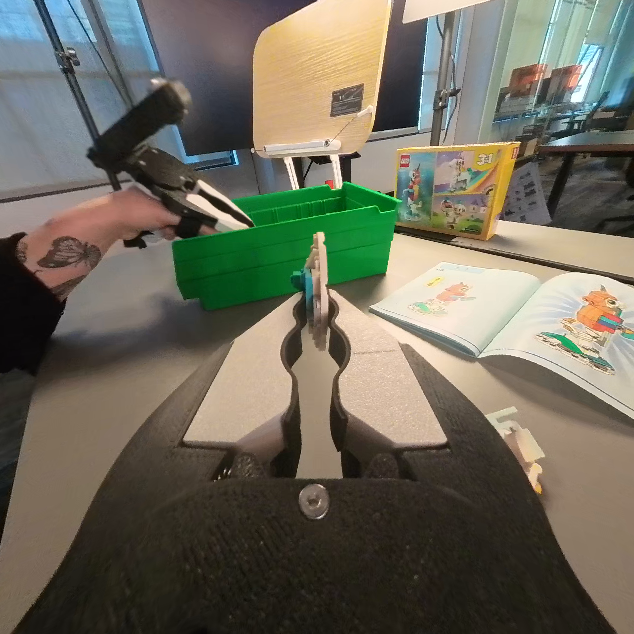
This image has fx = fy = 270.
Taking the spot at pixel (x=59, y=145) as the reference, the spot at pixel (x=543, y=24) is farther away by 77 inches.
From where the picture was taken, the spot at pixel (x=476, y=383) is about 9 inches away.
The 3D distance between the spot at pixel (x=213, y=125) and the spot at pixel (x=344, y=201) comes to 47 inches.
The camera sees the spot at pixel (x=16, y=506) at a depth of 7 inches.
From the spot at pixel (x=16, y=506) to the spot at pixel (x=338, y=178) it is 25 inches.
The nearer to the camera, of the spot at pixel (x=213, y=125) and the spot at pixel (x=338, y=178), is the spot at pixel (x=338, y=178).
